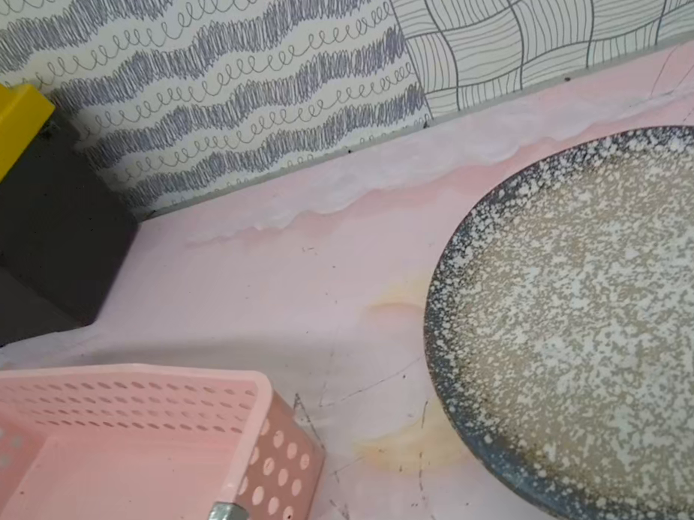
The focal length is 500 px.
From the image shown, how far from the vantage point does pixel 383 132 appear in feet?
1.95

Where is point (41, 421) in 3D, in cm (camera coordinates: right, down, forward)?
(-23.1, 12.2, 44.5)

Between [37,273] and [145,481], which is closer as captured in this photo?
[145,481]

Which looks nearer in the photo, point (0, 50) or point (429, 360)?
point (429, 360)

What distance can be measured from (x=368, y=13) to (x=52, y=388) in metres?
0.40

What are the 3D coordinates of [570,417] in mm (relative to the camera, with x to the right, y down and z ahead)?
(126, 82, 257)

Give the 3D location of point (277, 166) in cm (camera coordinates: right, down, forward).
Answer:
(-7.2, -10.0, 64.0)

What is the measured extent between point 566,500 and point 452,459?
79mm

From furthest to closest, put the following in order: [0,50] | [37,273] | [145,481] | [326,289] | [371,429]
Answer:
[0,50] > [37,273] > [326,289] > [145,481] > [371,429]

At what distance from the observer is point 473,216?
15.06 inches

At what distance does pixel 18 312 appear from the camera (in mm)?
545

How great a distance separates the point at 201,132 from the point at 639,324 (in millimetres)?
496

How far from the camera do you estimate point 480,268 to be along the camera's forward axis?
356mm

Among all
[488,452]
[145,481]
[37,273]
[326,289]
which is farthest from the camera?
[37,273]

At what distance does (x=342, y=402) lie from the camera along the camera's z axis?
0.35m

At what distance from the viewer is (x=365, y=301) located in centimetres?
41.5

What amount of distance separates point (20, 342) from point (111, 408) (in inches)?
10.55

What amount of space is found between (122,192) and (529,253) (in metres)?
0.51

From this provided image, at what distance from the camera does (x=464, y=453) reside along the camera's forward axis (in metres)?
0.29

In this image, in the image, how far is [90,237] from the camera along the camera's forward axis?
22.94 inches

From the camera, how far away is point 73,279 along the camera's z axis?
1.818 ft

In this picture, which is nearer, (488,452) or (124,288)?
(488,452)

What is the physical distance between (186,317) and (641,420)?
40.2 centimetres
